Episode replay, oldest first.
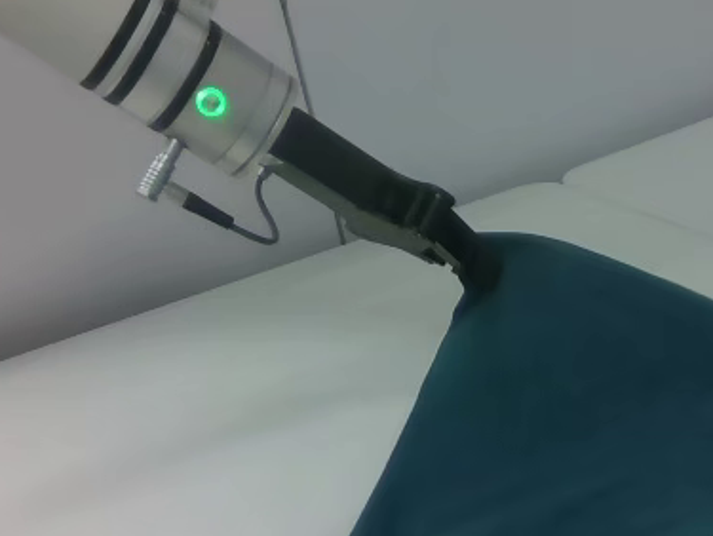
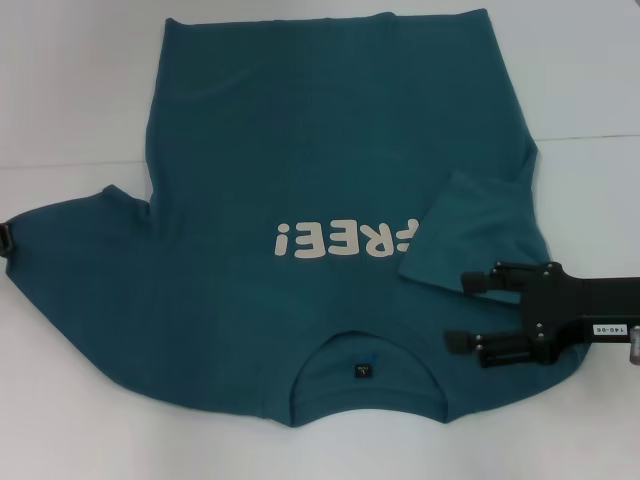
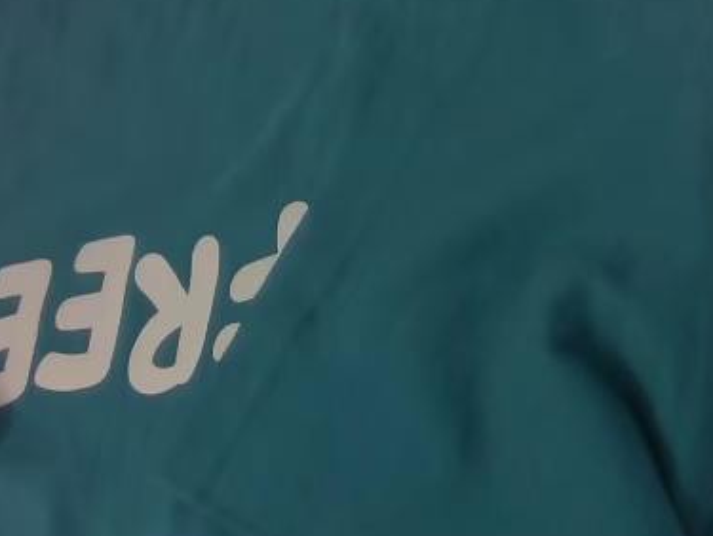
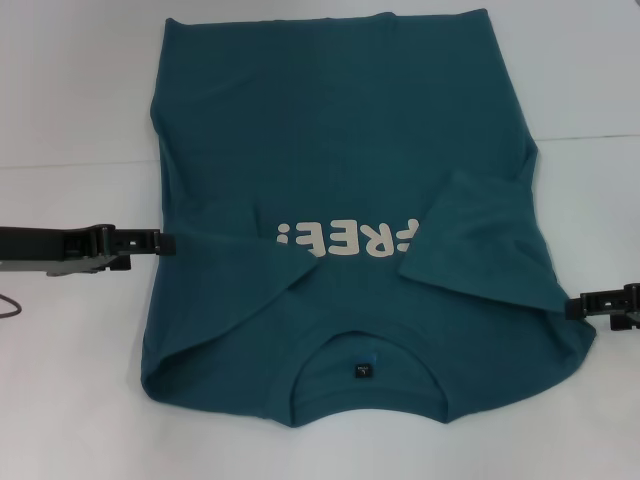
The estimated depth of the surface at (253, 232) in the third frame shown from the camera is 14.2 inches.
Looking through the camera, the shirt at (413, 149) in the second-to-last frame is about 13.1 inches away.
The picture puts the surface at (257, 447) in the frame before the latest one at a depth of 12.4 inches.
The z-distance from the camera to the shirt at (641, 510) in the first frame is 19.1 inches.
